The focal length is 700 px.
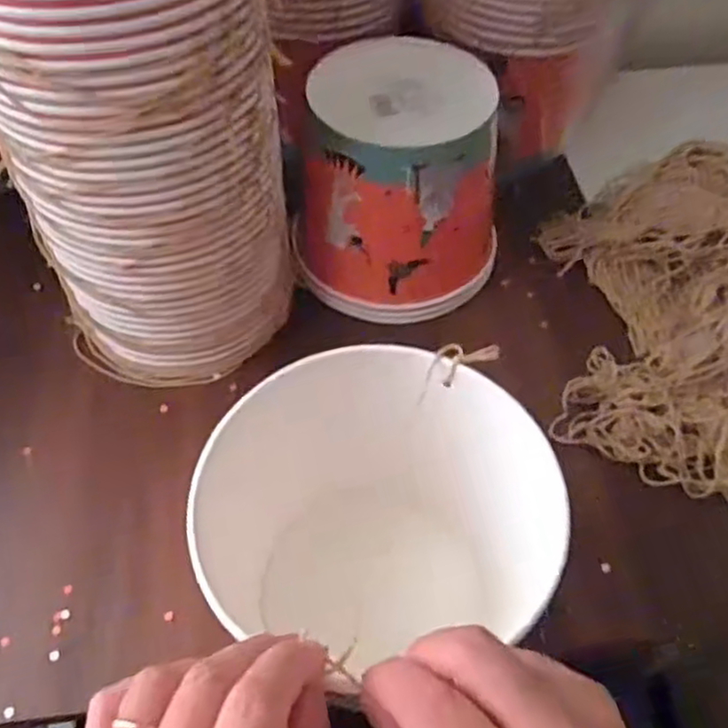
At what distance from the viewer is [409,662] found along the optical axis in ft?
0.792

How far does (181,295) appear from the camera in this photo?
1.486 feet

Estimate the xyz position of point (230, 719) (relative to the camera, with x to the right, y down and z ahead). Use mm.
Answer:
(-40, 107, 212)

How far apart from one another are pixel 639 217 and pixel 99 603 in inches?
18.85

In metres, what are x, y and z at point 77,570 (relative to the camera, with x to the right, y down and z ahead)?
(-0.176, 0.127, 0.429)

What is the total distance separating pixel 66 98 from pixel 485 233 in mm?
314

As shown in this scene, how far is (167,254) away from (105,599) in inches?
8.32

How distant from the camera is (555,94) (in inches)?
23.84

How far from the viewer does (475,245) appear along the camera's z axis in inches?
21.08

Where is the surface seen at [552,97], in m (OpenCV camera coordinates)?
(0.161, -0.228, 0.602)

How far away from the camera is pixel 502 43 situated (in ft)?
1.751

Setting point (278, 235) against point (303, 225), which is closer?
point (278, 235)

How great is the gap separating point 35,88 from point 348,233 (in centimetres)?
21.8

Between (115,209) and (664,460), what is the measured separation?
0.375 metres

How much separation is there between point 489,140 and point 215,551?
1.023 feet

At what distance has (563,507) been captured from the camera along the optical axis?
12.26 inches

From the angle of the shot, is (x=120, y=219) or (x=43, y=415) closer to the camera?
(x=120, y=219)

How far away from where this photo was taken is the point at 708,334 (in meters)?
0.499

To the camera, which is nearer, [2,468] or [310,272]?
[2,468]

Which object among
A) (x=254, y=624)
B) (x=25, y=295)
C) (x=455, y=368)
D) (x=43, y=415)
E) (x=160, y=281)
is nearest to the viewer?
(x=455, y=368)

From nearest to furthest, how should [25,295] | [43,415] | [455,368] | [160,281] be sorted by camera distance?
[455,368], [160,281], [43,415], [25,295]

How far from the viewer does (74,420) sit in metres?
0.492

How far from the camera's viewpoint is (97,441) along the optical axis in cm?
48.2
